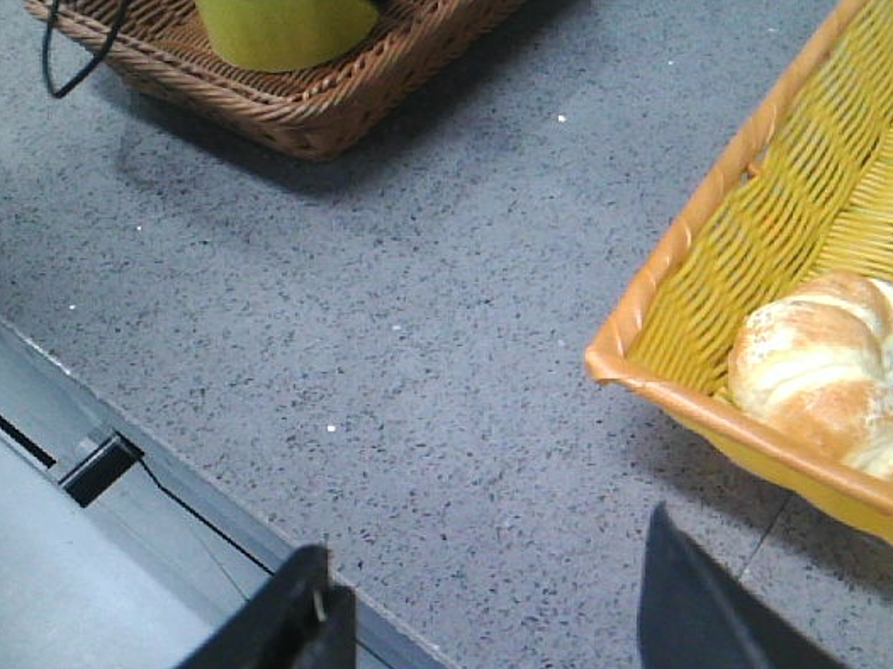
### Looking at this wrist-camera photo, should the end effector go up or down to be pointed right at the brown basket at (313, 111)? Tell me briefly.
It's up.

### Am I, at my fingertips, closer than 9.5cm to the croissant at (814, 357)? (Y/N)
N

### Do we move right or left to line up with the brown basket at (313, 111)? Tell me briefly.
My answer: left.

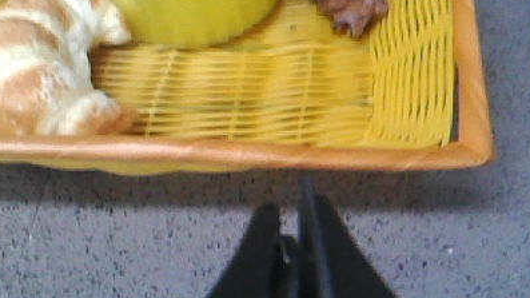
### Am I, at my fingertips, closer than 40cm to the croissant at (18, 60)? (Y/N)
Y

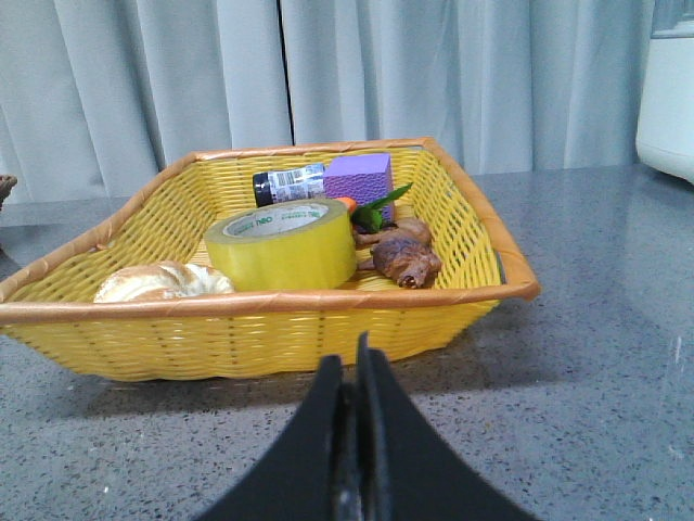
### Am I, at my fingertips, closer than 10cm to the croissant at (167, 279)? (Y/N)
N

